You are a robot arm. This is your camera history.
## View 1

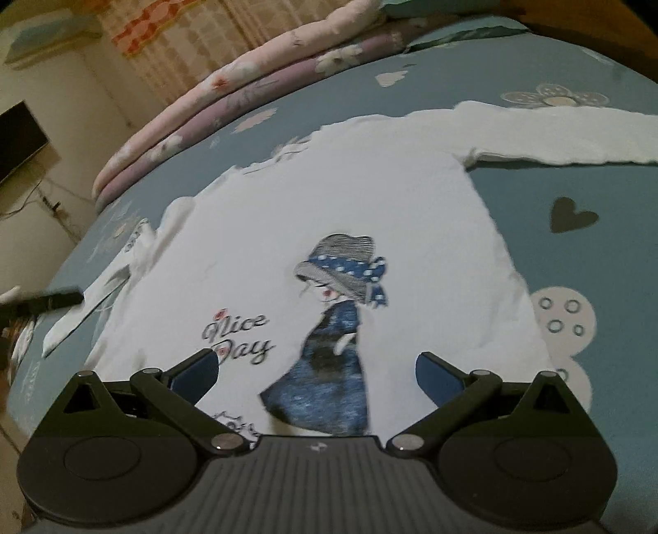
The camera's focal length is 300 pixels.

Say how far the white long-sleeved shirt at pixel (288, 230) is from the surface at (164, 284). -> It's about 0.173 m.
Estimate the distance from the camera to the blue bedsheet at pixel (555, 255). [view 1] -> About 0.146 m from the camera.
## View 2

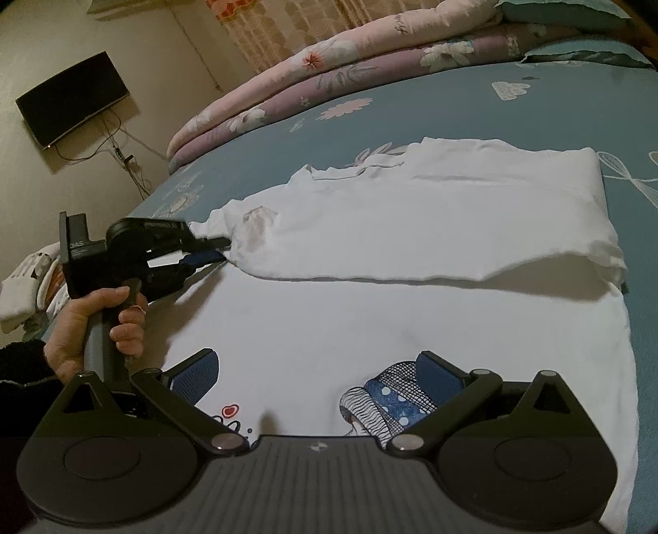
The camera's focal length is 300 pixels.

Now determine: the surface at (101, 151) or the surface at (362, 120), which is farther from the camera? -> The surface at (101, 151) is farther.
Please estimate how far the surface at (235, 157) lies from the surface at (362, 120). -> 0.412 m or so.
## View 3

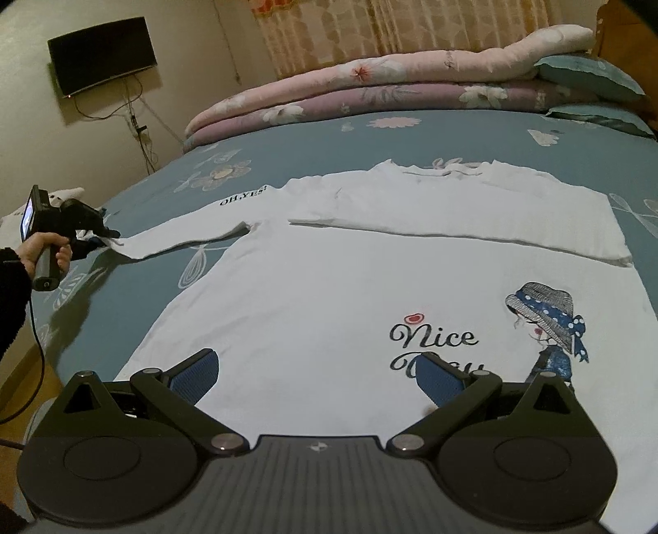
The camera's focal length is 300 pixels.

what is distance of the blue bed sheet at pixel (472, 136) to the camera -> It's 0.532 m away.
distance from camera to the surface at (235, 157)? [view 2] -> It's about 0.777 m away.
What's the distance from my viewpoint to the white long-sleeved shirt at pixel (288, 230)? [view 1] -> That's 0.285 m.
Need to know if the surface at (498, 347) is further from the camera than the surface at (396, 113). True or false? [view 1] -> False
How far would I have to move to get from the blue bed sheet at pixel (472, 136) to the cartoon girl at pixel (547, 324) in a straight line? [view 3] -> Best guess: 0.516 m.
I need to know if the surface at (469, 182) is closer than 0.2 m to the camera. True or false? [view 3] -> False
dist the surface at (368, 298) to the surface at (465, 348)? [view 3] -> About 0.091 m.
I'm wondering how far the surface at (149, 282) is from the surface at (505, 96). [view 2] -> Estimated: 0.552 m.
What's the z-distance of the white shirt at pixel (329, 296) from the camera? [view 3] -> I'd estimate 0.262 m.
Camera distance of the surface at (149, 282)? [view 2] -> 0.293 m from the camera.
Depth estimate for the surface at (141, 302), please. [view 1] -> I'd say 0.335 m.
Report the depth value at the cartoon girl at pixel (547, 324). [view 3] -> I'd estimate 0.175 m.
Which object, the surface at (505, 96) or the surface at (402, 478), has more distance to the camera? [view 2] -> Farther: the surface at (505, 96)
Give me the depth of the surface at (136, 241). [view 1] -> I'd say 0.492 m.
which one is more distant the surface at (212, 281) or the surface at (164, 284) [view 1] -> I think the surface at (164, 284).
